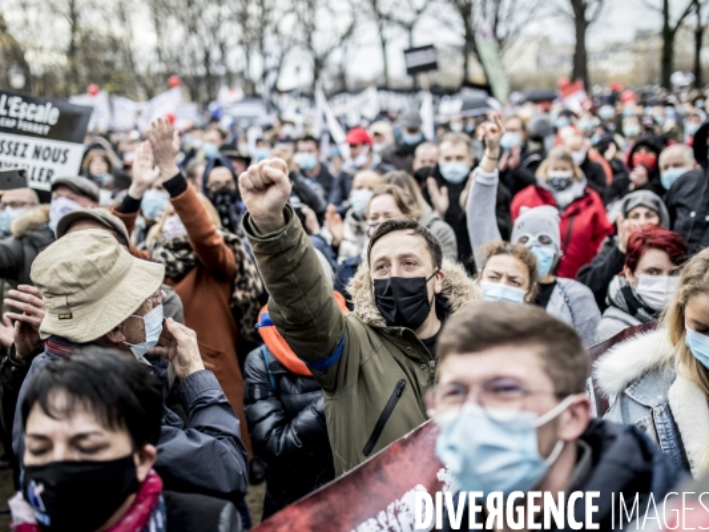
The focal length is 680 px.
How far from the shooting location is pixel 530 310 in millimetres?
1627

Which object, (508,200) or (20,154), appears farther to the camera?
(508,200)

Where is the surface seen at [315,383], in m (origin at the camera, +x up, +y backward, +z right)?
(-0.55, -3.20, -0.18)

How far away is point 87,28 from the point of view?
96.8 ft

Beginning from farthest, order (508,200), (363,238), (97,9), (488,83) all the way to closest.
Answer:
(97,9), (488,83), (508,200), (363,238)

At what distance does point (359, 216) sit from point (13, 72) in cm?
2369

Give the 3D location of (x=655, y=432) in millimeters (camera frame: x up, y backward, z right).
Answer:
(-580, -2360, 1045)

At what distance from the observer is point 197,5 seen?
33.4 metres

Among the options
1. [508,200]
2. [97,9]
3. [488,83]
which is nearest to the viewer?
[508,200]

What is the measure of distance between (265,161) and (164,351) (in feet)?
3.08

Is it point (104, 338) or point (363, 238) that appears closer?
point (104, 338)

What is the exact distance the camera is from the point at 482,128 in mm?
4394

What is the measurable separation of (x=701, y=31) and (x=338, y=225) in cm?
2681

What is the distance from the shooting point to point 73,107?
572 centimetres

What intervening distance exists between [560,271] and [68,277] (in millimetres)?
4188

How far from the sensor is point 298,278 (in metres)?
2.20

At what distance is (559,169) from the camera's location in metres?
6.18

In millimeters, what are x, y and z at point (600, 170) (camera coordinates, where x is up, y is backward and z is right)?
(1111, -7934, 2873)

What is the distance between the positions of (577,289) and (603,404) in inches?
63.1

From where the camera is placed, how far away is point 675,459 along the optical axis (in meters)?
2.30

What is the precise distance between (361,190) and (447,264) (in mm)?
2895

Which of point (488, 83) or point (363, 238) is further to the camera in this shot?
point (488, 83)

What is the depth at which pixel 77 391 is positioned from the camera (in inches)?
68.9
